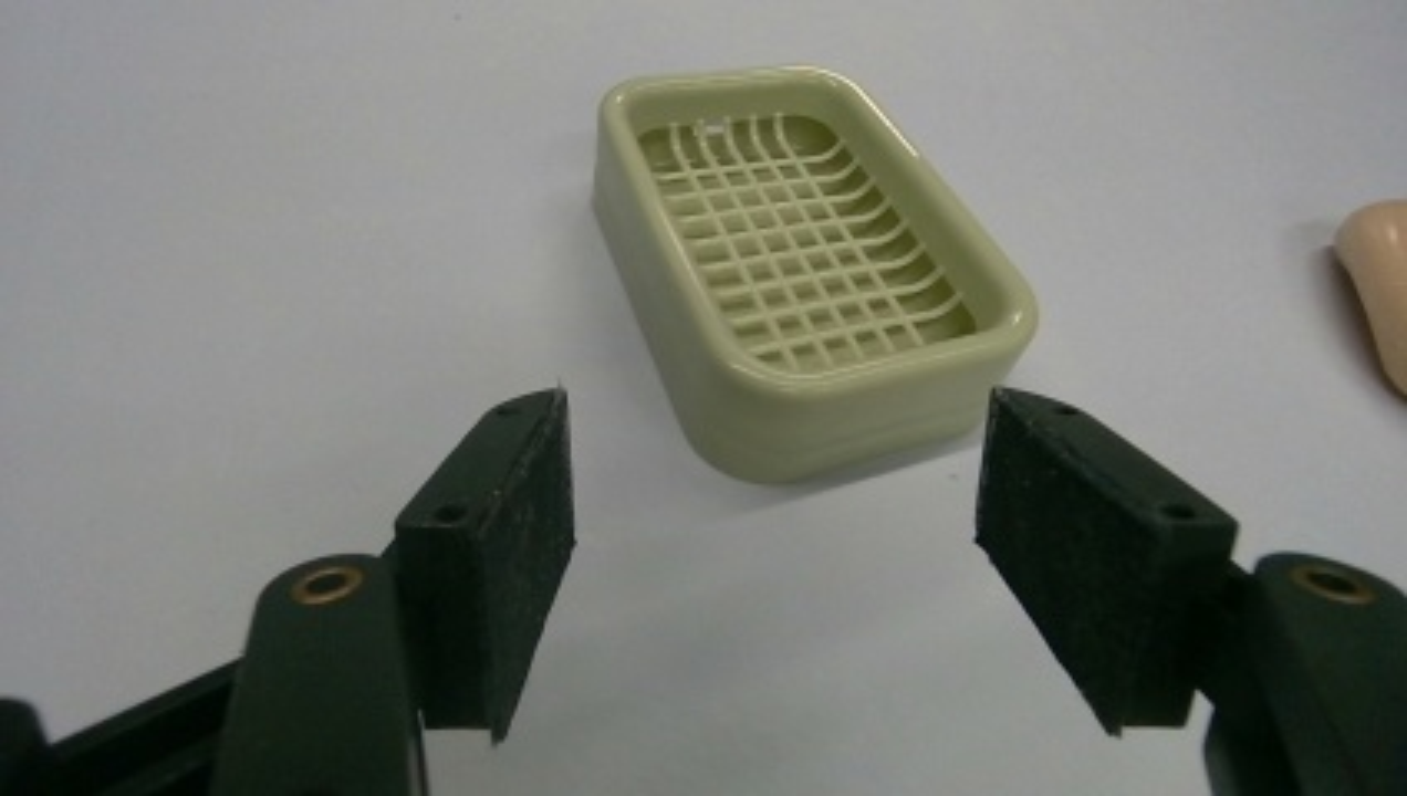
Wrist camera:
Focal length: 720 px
Give me the width of the pale green soap dish, please. Report lengths in centimeters.
Answer:
Approx. 9.0 centimeters
please estimate depth for the peach-coloured soap bar
Report lengths in centimeters.
Answer:
Approx. 22.9 centimeters
Say the depth of the pale green soap dish. Report lengths in centimeters.
Answer:
Approx. 18.5 centimeters
